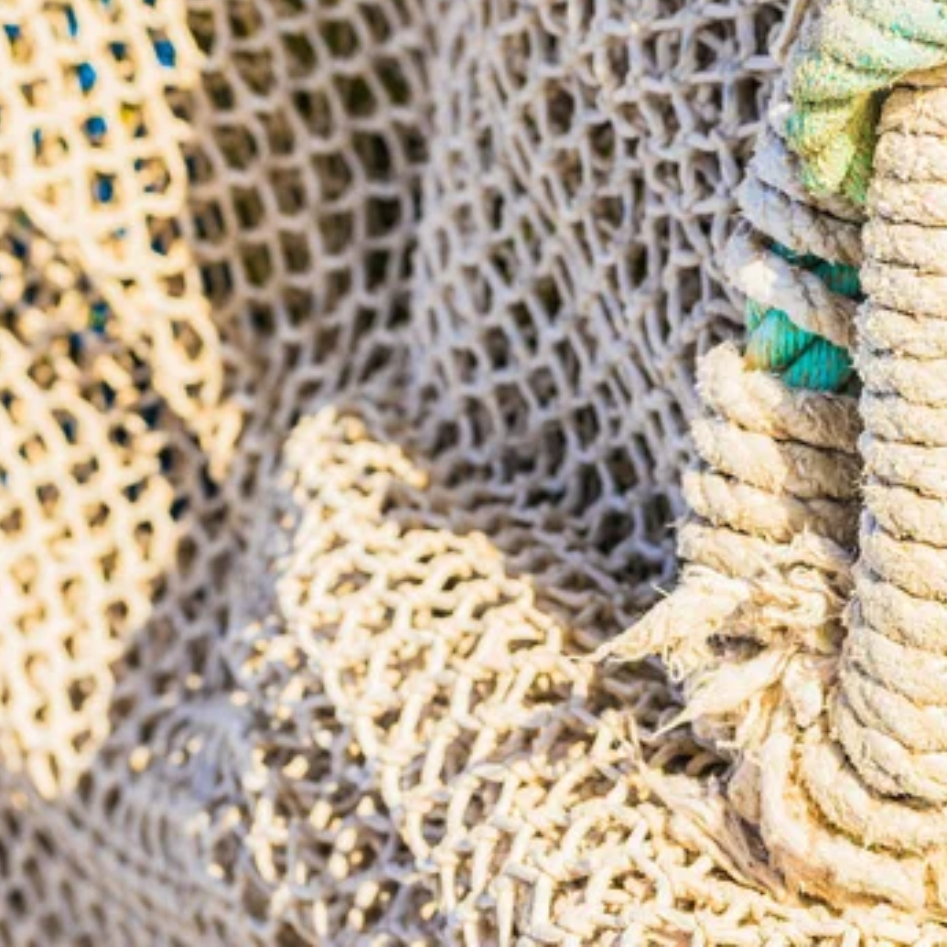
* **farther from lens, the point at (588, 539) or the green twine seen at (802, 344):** The point at (588, 539).
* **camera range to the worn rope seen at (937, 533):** 61.3 cm.
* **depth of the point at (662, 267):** 74.6 cm.
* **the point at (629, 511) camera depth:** 79.6 cm.
